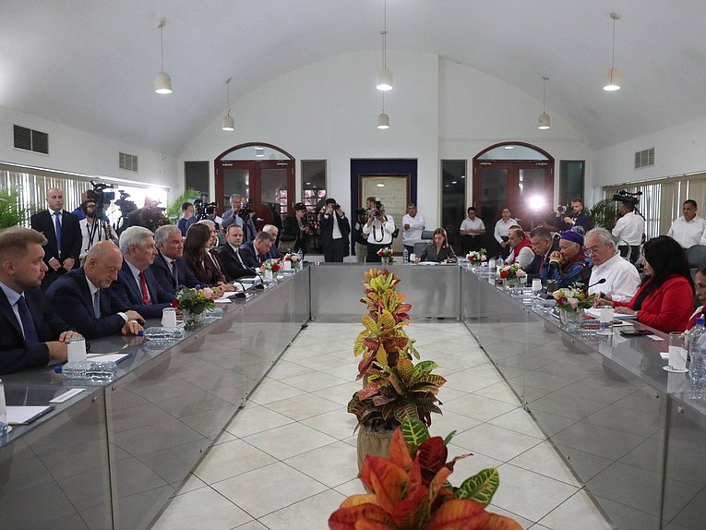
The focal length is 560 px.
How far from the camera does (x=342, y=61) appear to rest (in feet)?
37.7

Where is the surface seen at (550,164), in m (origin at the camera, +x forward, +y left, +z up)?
(11.88, -4.27, 2.16)

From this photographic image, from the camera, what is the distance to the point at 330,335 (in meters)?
6.09

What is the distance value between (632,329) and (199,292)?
2263mm

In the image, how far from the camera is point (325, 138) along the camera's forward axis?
11.7 metres

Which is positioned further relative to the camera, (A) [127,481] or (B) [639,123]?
(B) [639,123]

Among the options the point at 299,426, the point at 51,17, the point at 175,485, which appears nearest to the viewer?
the point at 175,485

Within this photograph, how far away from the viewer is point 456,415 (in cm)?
360

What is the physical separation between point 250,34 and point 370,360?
25.7ft

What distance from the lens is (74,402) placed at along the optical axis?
5.67 ft

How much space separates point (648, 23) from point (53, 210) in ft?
23.4

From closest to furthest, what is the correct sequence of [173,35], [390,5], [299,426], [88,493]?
[88,493]
[299,426]
[173,35]
[390,5]

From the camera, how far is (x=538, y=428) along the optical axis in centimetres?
336

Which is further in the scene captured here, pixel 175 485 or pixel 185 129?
pixel 185 129

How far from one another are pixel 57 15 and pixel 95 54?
41.2 inches

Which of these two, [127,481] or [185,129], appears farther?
[185,129]

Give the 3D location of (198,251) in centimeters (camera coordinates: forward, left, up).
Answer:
(476, 131, 11)

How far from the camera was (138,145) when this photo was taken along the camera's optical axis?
10.2m

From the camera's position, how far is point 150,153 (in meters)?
10.8

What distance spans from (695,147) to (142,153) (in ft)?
30.3

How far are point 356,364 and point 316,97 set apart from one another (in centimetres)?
812

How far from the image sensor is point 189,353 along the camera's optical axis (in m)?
2.72

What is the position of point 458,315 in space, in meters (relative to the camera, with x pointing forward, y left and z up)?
(6.92, -1.32, -0.63)
